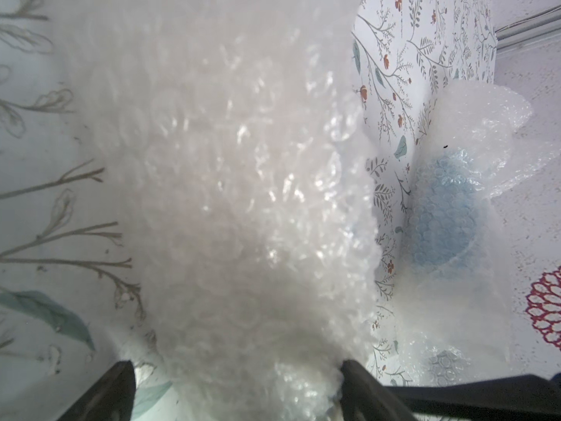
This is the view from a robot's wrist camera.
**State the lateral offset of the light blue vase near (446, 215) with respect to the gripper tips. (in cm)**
20.1 cm right

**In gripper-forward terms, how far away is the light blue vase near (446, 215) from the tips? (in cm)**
approx. 17.0 cm

